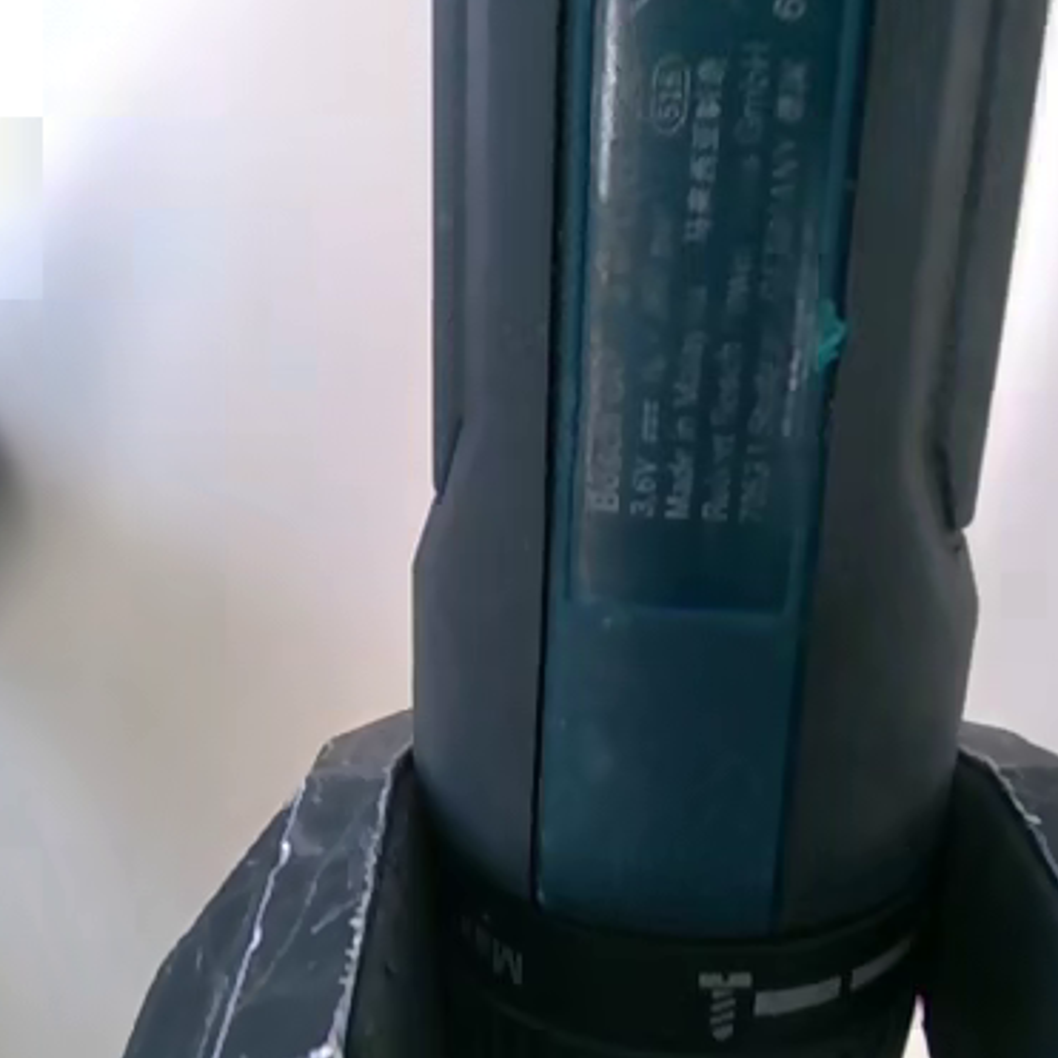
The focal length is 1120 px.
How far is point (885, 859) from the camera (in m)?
0.07
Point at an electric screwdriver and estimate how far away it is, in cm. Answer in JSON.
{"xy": [725, 169], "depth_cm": 5.8}
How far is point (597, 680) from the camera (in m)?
0.06
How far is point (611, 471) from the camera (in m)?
0.06
